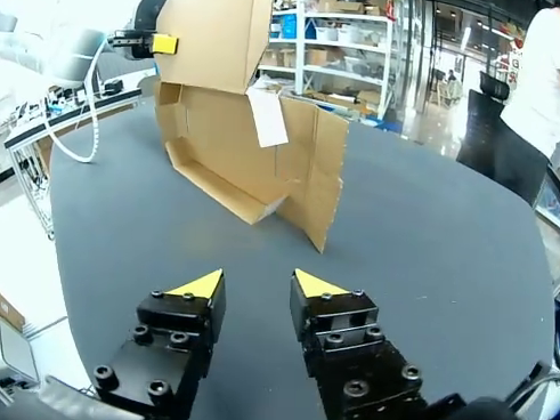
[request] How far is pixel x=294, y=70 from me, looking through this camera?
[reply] 276.0cm.
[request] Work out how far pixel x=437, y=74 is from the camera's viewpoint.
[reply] 315.6cm.
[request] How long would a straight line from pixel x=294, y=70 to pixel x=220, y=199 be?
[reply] 306.1cm.
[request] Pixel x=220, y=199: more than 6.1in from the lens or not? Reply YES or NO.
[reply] YES.
